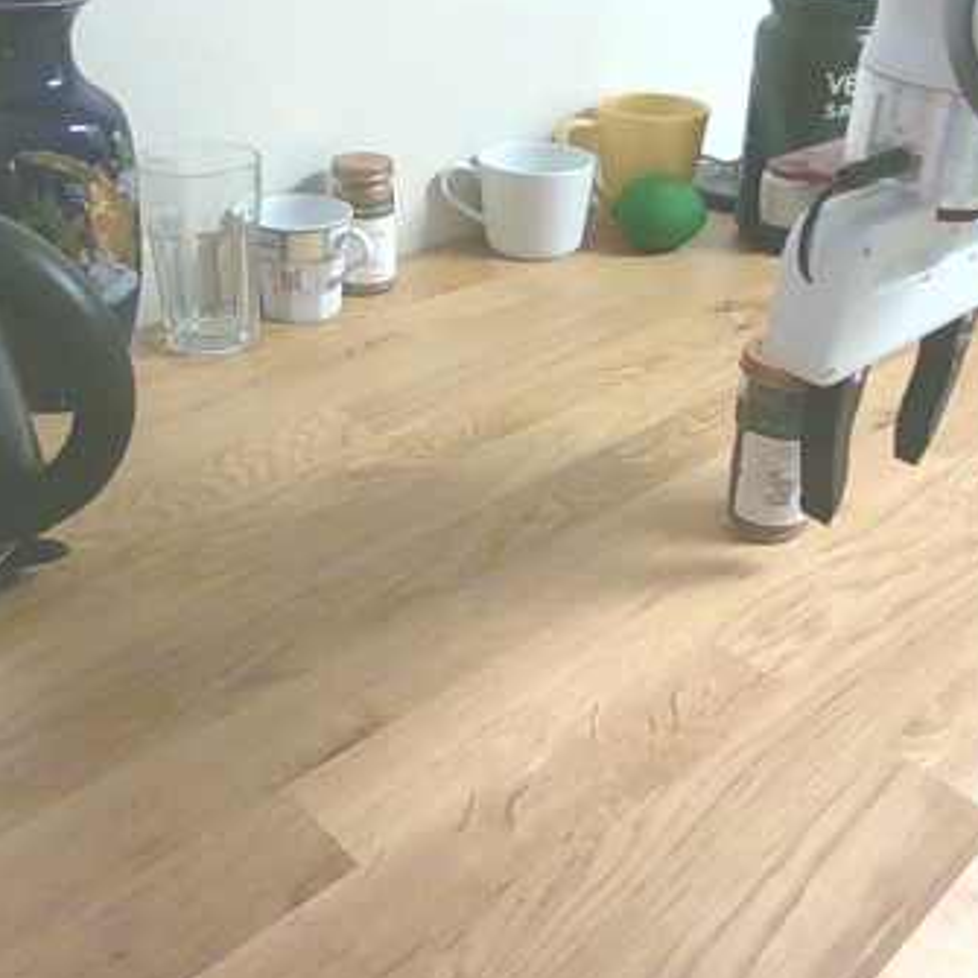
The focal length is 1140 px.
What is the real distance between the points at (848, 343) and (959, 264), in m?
0.092
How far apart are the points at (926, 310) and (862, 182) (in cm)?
8.8
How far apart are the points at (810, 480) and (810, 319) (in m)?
0.124
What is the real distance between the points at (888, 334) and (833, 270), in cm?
6.6
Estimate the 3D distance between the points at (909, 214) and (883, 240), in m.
0.020
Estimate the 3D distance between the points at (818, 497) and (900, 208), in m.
0.167
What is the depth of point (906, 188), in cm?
51.5
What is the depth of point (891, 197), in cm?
50.3
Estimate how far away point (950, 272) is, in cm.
55.4
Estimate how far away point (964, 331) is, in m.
0.611
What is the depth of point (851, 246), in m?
0.480
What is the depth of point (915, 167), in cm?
50.3
